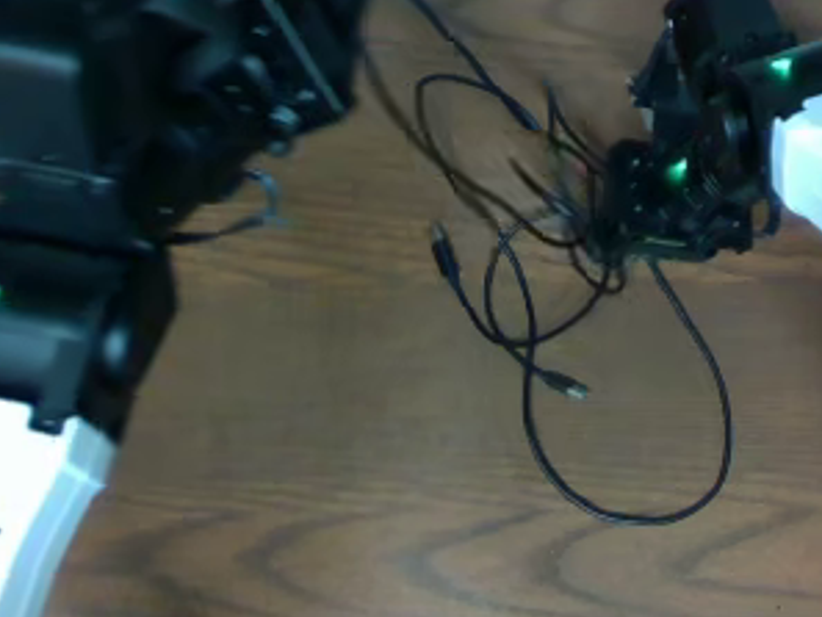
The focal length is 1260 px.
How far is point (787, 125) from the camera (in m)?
0.63
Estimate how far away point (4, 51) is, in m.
0.41
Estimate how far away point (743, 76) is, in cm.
65.9
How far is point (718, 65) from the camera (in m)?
0.72
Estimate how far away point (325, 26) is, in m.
0.60
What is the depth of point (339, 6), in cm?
60.6
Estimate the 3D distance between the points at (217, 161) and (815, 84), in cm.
31.3
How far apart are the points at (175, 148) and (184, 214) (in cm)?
2.8
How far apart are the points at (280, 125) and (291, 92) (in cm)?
1.7
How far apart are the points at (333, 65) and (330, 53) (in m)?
0.02
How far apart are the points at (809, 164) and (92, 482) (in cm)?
37.6
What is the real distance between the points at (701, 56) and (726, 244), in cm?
13.8
